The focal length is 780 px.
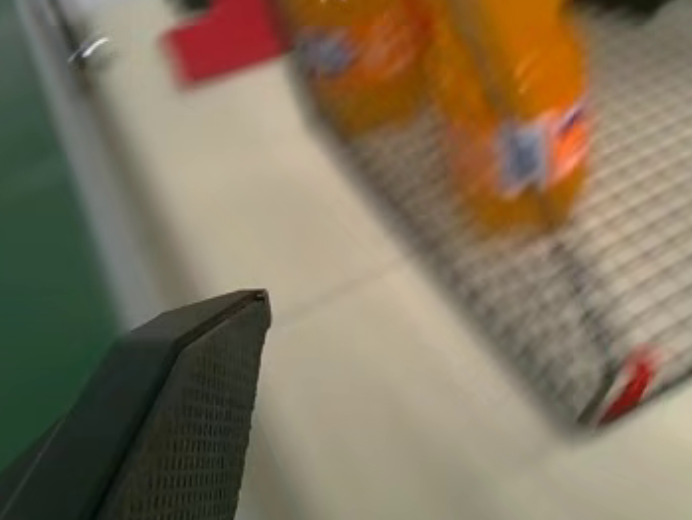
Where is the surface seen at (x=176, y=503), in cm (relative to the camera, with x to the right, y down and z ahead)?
(-1.5, 2.2, 7.4)

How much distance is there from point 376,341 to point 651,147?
0.512 ft

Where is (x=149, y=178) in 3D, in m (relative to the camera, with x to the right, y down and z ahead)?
(-0.102, -0.043, 0.428)

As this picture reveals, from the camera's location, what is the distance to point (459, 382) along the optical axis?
289 mm

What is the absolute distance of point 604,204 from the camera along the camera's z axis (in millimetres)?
328

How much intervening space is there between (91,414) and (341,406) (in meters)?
0.231

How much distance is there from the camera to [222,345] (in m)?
0.090

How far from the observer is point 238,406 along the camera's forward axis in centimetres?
9.4

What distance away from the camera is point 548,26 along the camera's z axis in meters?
0.266

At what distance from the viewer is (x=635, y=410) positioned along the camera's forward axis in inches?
10.17

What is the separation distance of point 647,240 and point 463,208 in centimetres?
8.3

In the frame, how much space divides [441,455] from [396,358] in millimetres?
47

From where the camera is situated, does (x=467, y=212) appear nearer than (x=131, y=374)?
No

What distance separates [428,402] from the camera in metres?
0.287

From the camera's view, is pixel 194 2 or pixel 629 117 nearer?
pixel 629 117

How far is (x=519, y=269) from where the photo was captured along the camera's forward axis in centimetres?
31.6

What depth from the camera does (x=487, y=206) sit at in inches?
13.01

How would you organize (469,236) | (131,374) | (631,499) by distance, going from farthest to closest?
(469,236), (631,499), (131,374)

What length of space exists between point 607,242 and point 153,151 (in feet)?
0.850

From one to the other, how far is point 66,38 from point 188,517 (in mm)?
507

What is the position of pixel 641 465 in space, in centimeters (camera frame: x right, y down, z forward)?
(9.6, 6.7, 24.5)

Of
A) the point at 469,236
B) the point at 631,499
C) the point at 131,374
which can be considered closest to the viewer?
the point at 131,374

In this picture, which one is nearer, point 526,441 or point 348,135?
point 526,441
